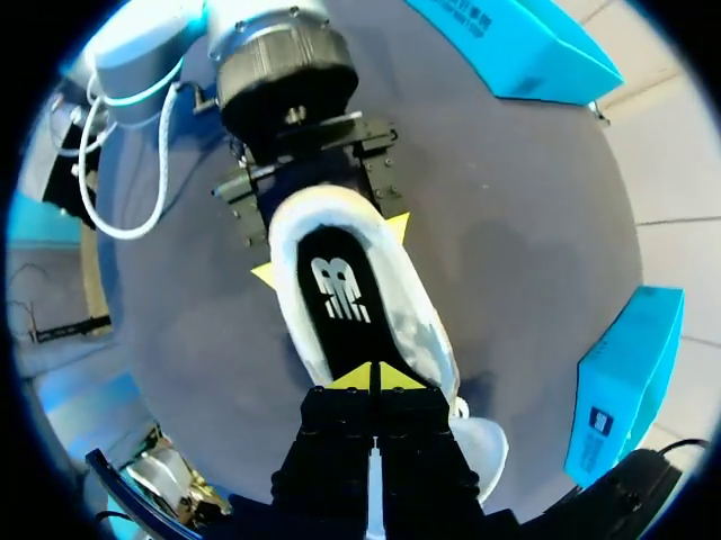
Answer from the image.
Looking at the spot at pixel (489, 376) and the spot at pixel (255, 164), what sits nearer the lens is the spot at pixel (255, 164).
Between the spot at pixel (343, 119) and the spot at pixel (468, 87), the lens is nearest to the spot at pixel (343, 119).
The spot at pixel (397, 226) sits 165 millimetres from the camera.
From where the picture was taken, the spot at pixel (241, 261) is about 203 millimetres away.
